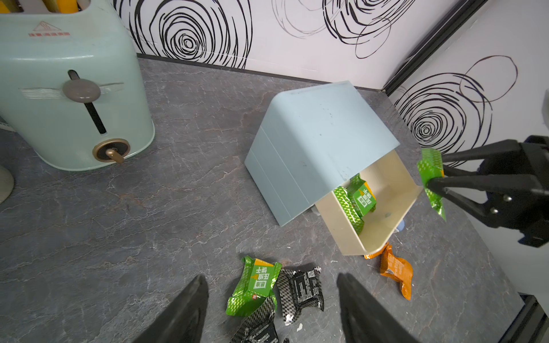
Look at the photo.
After rotating the image 360 degrees, is the black checkered cookie packet at pixel (298,285) on the right or left of the mint-green toaster at pixel (79,76)? Answer: right
In a mirrored, selfie-style preview of this shot, which way from the green cookie packet at pixel (260,273) is the mint-green toaster at pixel (79,76): right or left? Answer: right
After mirroring the image left-to-right, which would appear higher, the black checkered cookie packet at pixel (298,285) or the mint-green toaster at pixel (79,76)? Answer: the mint-green toaster
